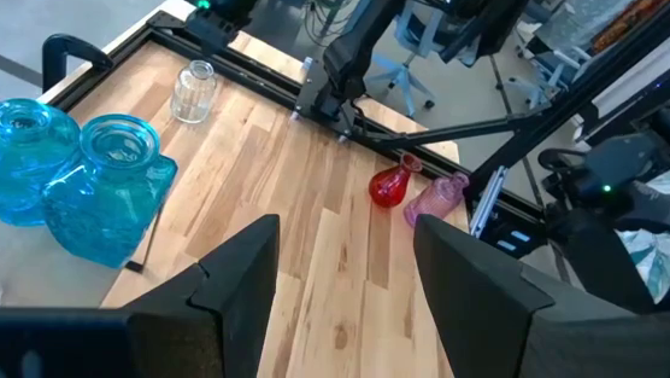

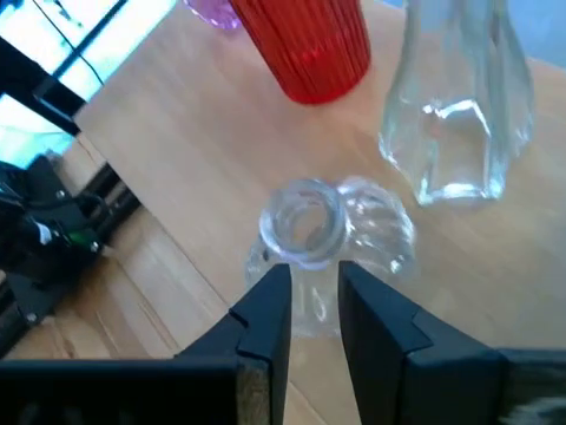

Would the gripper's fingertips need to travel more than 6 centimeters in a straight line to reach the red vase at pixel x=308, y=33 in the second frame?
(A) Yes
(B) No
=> A
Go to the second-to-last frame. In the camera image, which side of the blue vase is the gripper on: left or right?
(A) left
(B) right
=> B
